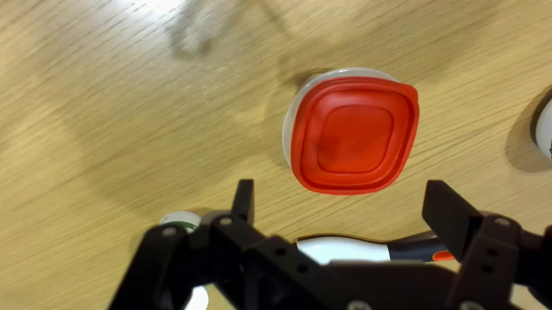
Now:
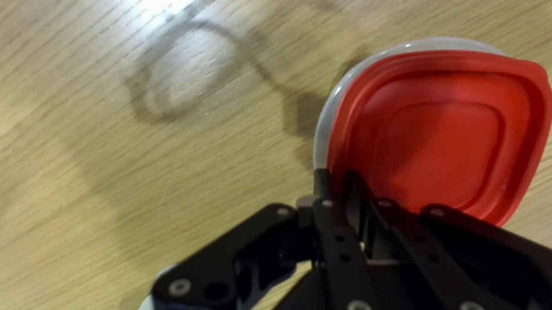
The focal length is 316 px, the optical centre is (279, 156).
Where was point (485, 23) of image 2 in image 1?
[397, 52]
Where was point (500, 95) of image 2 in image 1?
[390, 103]
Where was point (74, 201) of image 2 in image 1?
[104, 161]
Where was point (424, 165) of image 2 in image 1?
[347, 143]
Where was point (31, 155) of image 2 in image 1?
[76, 125]
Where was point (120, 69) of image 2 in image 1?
[149, 68]
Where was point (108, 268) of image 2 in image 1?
[123, 213]
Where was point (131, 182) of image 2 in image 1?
[148, 148]
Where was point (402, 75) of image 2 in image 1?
[332, 88]
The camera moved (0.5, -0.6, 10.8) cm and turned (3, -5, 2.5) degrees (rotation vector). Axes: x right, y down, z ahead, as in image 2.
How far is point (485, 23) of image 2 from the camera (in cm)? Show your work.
Match in image 1: (397, 52)
Lens distortion: small
Without the rotation = (397, 52) rotated by (-3, 5, -2.5) degrees = (423, 61)
Disparity in x = 423 - 485 = -62 px
Pixels from centre = 423 - 279 = 144 px
Depth = (focal length * move right - pixels from centre * move ahead) / disparity = (316 * 0.5 - 144 * 10.8) / (-62) = (158 - 1555.2) / (-62) = -1397.2 / (-62) = 22.5 cm
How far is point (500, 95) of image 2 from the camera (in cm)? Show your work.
Match in image 1: (390, 103)
Lens distortion: small
Without the rotation = (390, 103) rotated by (-3, 5, -2.5) degrees = (419, 113)
Disparity in x = 419 - 500 = -81 px
Pixels from centre = 419 - 279 = 140 px
Depth = (focal length * move right - pixels from centre * move ahead) / disparity = (316 * 0.5 - 140 * 10.8) / (-81) = (158 - 1512) / (-81) = -1354 / (-81) = 16.7 cm
